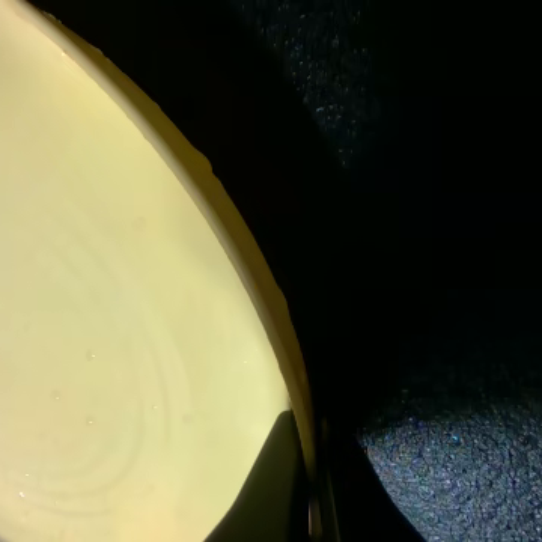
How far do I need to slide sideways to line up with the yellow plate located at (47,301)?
Left by 7 centimeters.
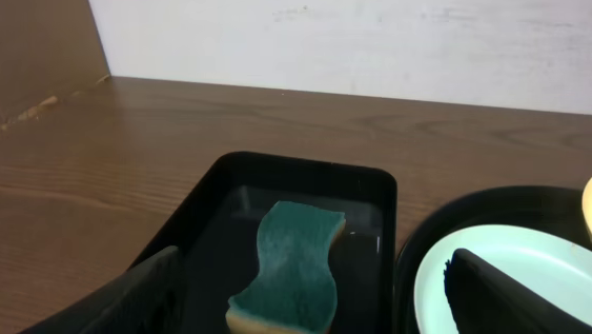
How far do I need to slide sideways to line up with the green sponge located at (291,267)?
Left by 2 centimeters.
